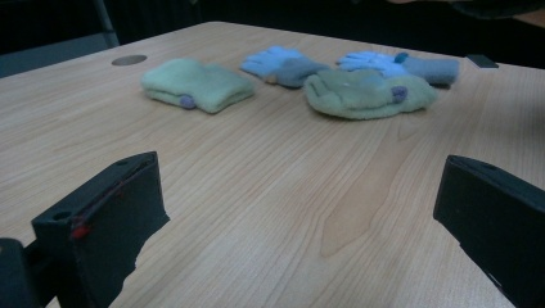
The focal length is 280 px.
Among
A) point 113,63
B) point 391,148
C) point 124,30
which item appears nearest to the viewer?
point 391,148

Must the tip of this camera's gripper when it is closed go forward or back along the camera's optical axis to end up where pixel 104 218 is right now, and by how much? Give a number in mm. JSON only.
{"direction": "back", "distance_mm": 49}

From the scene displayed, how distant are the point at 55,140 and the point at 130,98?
8.7cm

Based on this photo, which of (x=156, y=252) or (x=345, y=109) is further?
(x=345, y=109)

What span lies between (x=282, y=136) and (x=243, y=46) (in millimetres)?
267

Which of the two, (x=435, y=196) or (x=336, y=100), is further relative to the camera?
(x=336, y=100)

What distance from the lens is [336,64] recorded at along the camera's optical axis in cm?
36.4

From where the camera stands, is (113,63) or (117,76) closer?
(117,76)

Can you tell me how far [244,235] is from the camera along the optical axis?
155mm

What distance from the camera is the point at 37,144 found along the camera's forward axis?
9.36 inches

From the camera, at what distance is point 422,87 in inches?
10.05

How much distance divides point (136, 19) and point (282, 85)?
1.698 m

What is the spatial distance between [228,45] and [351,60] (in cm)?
20.7

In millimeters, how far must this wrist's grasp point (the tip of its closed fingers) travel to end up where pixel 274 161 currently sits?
95

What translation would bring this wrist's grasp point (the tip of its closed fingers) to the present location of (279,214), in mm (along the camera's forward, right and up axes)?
(53, -5, -29)

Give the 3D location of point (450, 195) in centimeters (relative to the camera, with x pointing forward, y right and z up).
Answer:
(8.2, 5.3, -1.2)

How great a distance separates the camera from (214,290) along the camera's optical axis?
13.1cm

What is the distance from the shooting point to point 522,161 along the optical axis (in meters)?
0.199

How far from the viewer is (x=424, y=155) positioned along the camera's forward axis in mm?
207

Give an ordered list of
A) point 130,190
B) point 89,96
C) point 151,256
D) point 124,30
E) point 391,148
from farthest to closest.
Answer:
point 124,30 > point 89,96 > point 391,148 > point 151,256 > point 130,190

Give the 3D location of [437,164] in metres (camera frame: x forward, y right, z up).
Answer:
(0.199, 0.118, -0.008)

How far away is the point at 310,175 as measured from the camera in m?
0.194

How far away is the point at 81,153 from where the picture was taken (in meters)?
0.225

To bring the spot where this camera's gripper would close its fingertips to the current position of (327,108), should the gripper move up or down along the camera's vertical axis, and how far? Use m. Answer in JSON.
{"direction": "up", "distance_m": 0.048}

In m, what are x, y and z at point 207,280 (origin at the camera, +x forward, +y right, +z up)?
(0.135, -0.032, -0.061)

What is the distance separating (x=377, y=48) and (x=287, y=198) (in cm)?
33.9
